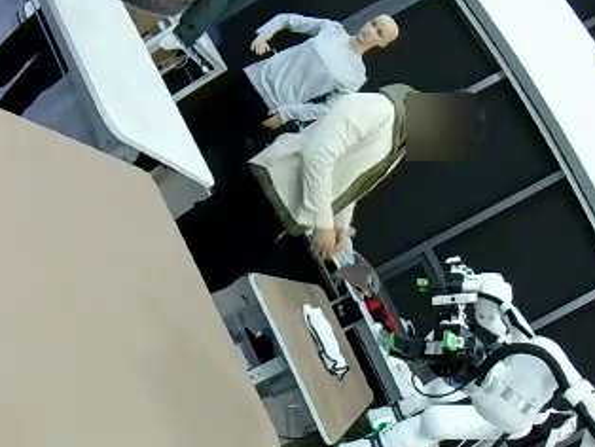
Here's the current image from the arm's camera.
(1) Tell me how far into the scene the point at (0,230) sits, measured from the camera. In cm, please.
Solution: 70
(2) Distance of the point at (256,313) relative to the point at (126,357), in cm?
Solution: 162
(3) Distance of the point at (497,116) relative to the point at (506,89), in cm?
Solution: 22
